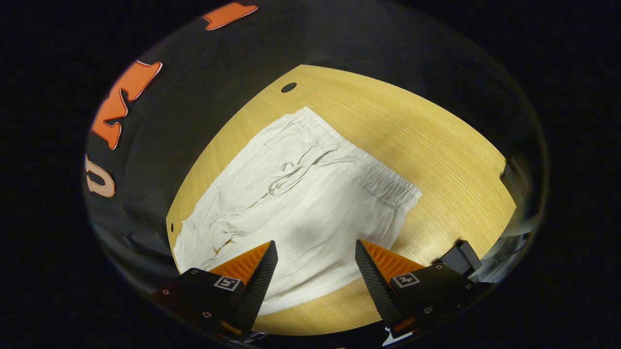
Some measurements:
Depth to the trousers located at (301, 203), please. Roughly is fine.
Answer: 21 cm.
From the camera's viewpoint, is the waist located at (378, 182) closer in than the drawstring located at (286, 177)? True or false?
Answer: True.
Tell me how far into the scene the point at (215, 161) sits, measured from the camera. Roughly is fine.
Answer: 40 cm.
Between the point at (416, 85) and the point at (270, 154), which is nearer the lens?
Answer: The point at (270, 154).
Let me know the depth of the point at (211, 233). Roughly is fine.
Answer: 29 cm.
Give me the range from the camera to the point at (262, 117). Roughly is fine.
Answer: 38 cm.
